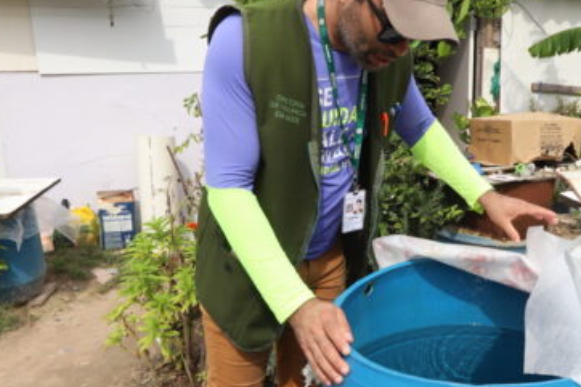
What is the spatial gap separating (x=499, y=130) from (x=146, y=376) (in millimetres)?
2856

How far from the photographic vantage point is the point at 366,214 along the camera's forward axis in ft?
5.70

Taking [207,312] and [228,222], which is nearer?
[228,222]

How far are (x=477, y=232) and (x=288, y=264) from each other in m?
2.25

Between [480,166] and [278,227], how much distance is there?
2888 mm

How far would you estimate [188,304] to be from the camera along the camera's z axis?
8.80 ft

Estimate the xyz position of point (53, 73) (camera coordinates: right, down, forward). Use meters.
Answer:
(-2.14, -1.10, 5.67)

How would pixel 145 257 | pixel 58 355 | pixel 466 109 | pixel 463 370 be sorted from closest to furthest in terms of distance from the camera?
pixel 463 370
pixel 145 257
pixel 58 355
pixel 466 109

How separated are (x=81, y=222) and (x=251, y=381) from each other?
14.8 ft

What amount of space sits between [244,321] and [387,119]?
2.29ft

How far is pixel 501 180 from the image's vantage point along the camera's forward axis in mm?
3237

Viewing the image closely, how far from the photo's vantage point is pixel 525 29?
6115 mm

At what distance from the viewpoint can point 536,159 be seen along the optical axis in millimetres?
3973

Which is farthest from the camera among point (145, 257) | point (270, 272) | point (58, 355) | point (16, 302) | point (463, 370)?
point (16, 302)

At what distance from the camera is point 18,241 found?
14.2 ft

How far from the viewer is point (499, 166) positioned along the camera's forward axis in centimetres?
395

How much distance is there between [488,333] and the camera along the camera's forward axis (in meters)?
1.43

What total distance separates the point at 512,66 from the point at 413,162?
12.3 ft

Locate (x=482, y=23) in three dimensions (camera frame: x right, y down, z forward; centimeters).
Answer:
(178, -156, 514)

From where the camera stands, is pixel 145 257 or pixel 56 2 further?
pixel 56 2

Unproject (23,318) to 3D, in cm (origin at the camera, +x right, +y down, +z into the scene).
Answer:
(-185, 89, 424)

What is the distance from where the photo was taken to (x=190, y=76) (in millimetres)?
5975

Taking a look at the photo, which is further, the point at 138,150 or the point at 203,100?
the point at 138,150
